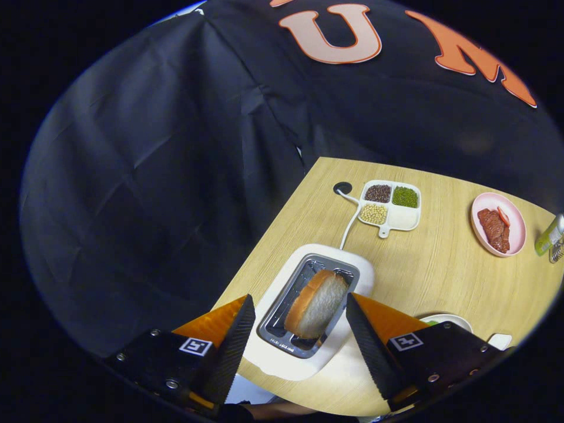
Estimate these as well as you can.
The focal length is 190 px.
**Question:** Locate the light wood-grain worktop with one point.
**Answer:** (435, 275)

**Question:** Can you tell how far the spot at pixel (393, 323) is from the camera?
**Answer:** 3 inches

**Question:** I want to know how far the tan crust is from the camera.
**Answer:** 6 inches

